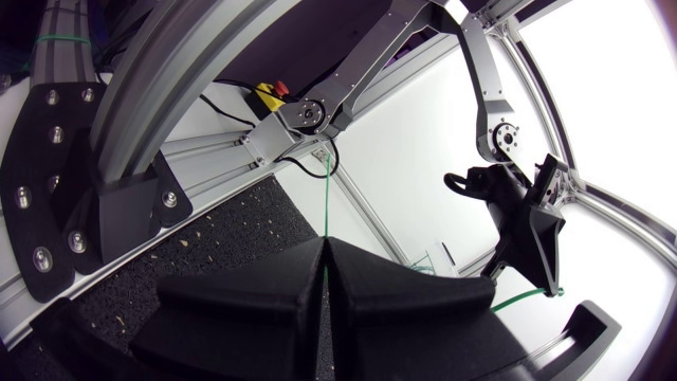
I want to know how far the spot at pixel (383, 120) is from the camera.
Around 28.5 in.
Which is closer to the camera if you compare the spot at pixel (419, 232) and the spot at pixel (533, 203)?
Going with the spot at pixel (533, 203).
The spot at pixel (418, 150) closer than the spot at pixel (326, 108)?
No
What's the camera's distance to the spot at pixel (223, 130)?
It's 14.6 in away.
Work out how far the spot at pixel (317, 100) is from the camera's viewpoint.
12.8 in from the camera.
